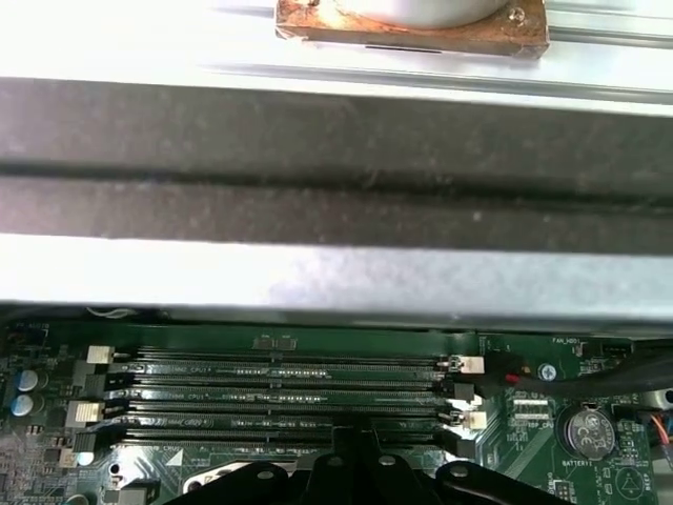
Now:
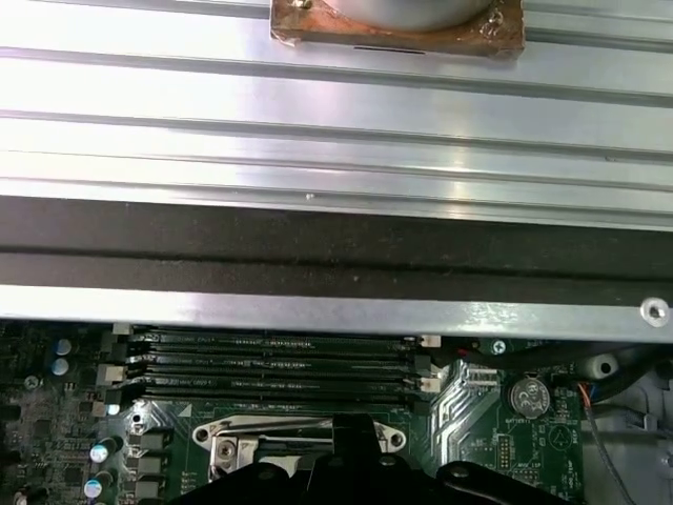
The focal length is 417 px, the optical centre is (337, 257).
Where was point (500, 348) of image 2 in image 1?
[549, 375]
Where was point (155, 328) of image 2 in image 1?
[140, 356]
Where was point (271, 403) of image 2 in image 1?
[280, 446]
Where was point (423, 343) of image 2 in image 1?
[463, 369]
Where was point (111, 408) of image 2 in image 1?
[84, 457]
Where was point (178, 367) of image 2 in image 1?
[167, 404]
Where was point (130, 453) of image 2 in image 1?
out of view
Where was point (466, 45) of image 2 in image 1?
[486, 42]
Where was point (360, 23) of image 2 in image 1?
[372, 20]
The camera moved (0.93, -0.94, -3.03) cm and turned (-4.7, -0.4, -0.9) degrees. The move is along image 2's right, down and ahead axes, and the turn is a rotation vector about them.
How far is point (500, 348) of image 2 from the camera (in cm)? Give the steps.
Same point in image 1: (549, 375)
Lens distortion: small
Without the rotation = (549, 375) rotated by (4.7, 0.4, 0.9) degrees = (547, 342)
Shift in x = 547 - 500 = 47 px
Pixels from centre = 547 - 337 = 210 px
Depth = (focal length * move right - pixels from centre * move ahead) / shift = (417 * 0.93 - 210 * (-3.03)) / 47 = (387.81 - (-636.3)) / 47 = 1024.11 / 47 = 21.8 cm
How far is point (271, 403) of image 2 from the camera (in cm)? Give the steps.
Same point in image 1: (280, 446)
Lens distortion: small
Without the rotation = (280, 446) rotated by (4.7, 0.4, 0.9) degrees = (282, 405)
Shift in x = 282 - 271 = 11 px
Pixels from centre = 282 - 337 = -55 px
Depth = (focal length * move right - pixels from centre * move ahead) / shift = (417 * 0.93 - (-55) * (-3.03)) / 11 = (387.81 - 166.65) / 11 = 221.16 / 11 = 20.1 cm
